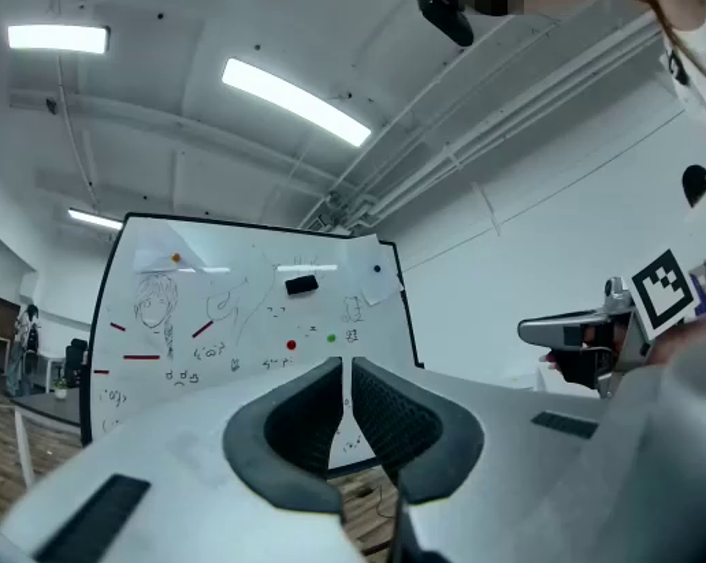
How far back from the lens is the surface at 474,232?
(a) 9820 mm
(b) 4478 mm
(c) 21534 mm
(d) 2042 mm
d

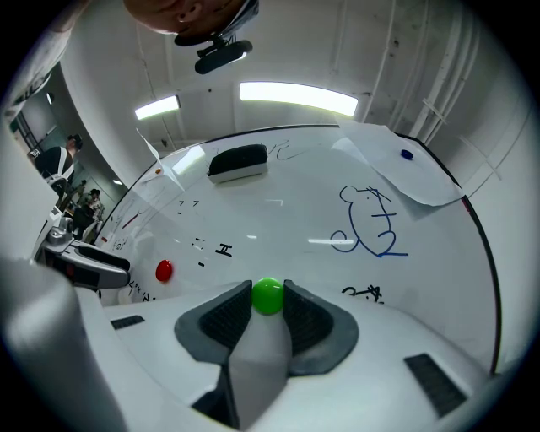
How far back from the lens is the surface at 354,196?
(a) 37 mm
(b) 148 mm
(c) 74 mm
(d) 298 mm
b

